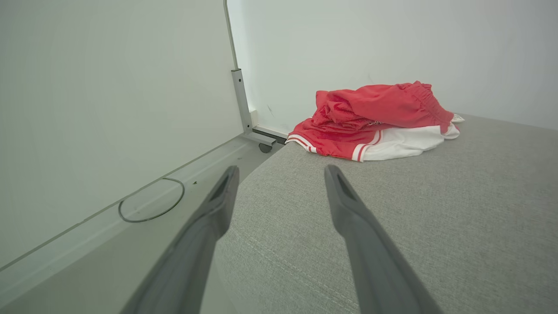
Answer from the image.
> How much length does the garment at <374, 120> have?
approximately 28.4 cm
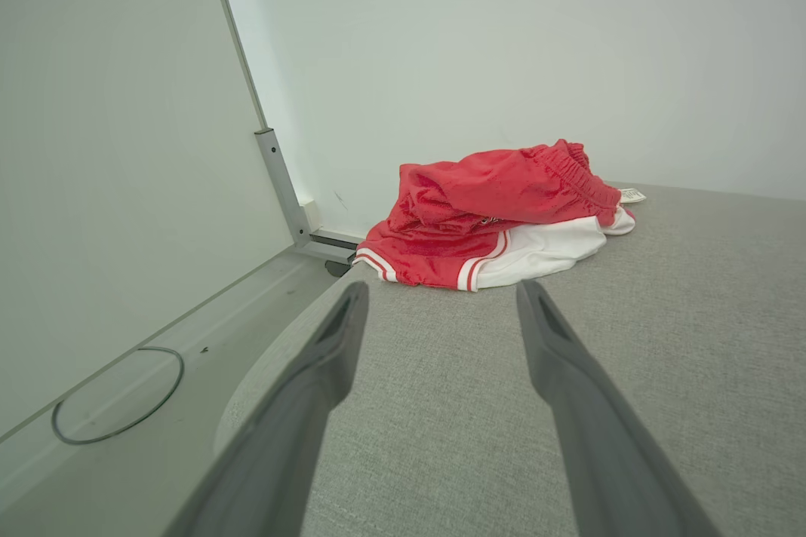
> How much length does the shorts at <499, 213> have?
approximately 26.7 cm
